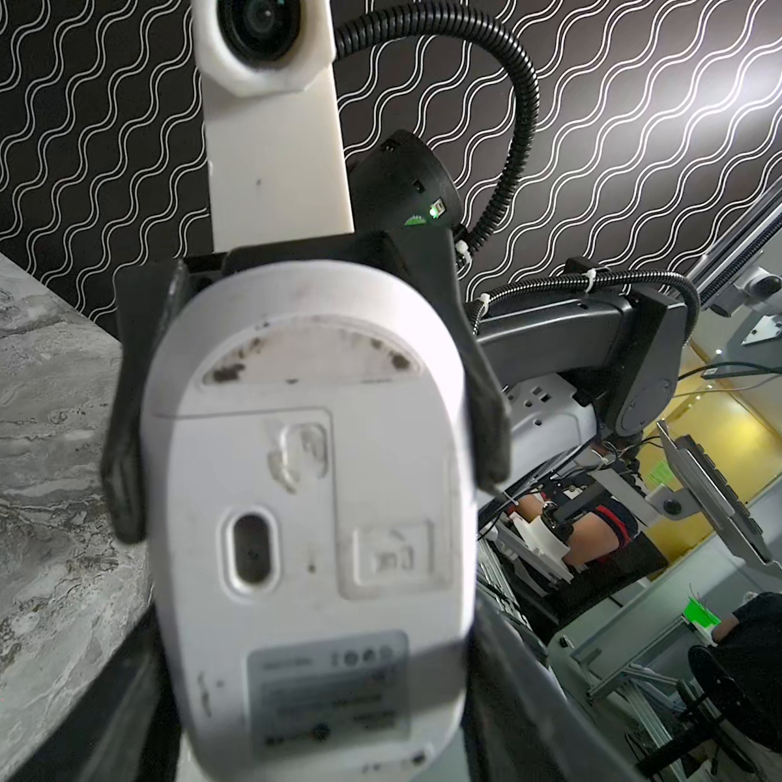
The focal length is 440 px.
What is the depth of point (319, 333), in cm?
7.1
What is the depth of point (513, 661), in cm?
7.2
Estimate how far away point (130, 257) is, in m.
0.64
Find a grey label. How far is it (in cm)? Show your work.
Location: (331, 688)
Opposite edges: (250, 705), (406, 683)
Size in the image = sqrt((406 - 250)^2 + (705 - 683)^2) = 158 px
Real size ≈ 2.6 cm
Depth = focal length * real size / size in the image = 440 * 2.6 / 158 = 7.2 cm
